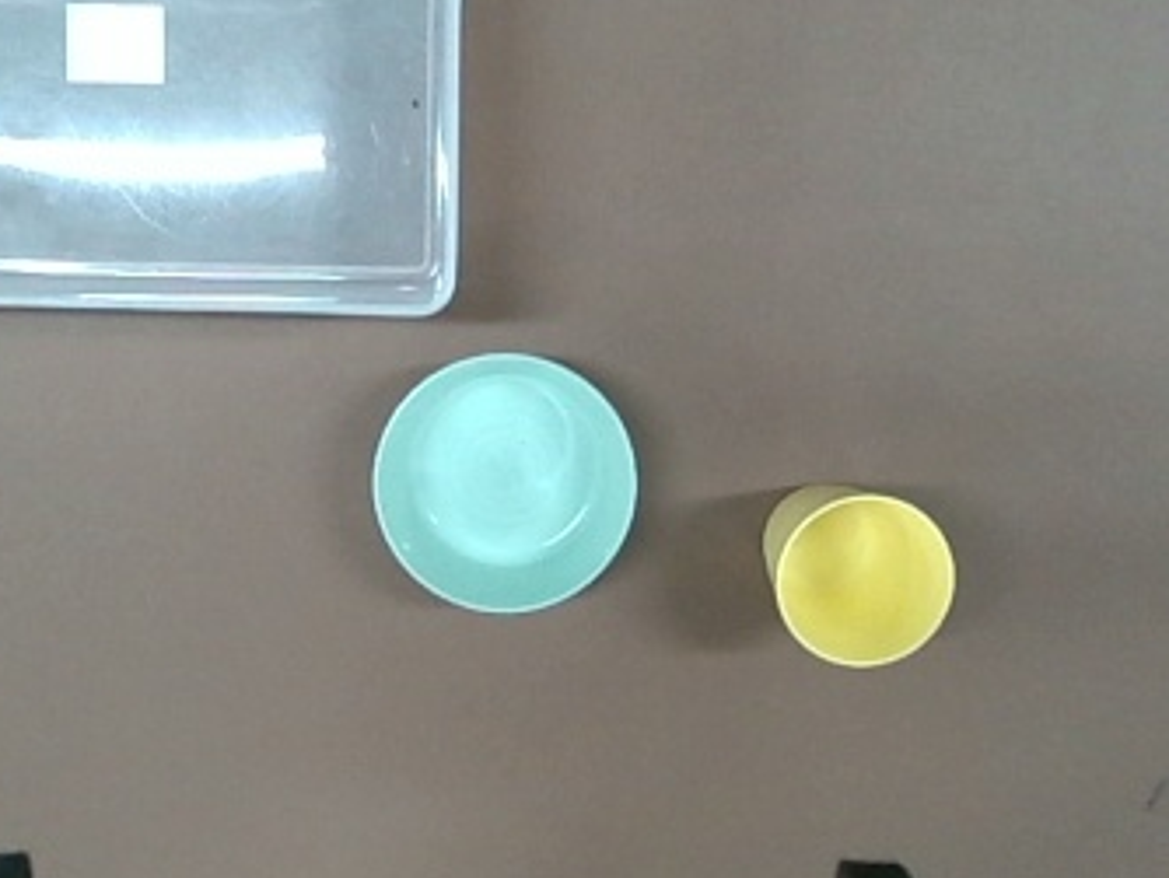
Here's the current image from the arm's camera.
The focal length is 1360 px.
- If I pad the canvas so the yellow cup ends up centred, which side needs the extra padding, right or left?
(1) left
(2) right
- 2
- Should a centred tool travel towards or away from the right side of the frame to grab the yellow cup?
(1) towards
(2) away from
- 1
